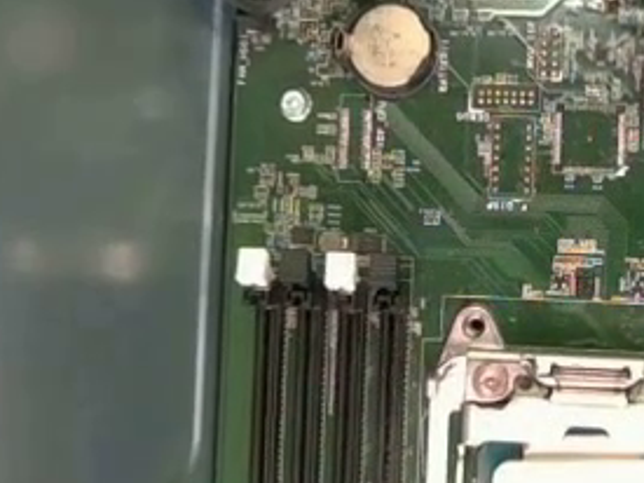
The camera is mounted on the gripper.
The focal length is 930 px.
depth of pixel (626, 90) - 21.3 cm.
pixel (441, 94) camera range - 22.4 cm.
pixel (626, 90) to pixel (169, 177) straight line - 10.7 cm.
